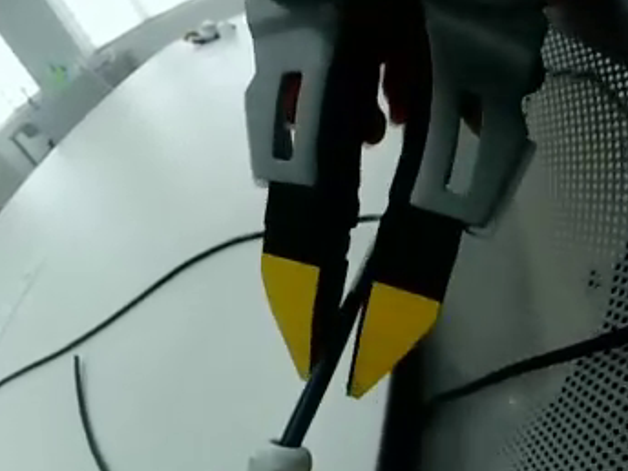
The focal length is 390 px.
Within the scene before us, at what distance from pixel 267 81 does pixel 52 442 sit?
0.38m

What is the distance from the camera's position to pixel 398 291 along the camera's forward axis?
0.340 feet

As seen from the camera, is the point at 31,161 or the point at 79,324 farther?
the point at 31,161

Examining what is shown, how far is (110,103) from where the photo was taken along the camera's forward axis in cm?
121.4

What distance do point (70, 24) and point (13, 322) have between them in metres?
2.58

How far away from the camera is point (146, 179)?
0.58m

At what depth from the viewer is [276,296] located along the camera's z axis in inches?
4.74

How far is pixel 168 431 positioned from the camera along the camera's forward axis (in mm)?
257

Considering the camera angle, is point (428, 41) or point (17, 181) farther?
point (17, 181)

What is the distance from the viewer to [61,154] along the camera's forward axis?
101.5 centimetres

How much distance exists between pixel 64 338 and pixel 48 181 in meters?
0.70

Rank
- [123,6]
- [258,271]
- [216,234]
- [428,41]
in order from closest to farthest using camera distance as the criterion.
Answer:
[428,41]
[258,271]
[216,234]
[123,6]

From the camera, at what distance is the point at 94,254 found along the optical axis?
483 millimetres

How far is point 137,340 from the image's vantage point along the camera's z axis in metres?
0.34

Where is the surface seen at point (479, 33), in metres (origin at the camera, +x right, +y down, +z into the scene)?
(0.042, -0.053, 0.082)

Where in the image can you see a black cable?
(325,376)

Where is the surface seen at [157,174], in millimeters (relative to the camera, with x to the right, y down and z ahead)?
(-246, -107, 583)

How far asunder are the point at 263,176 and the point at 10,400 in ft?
1.54
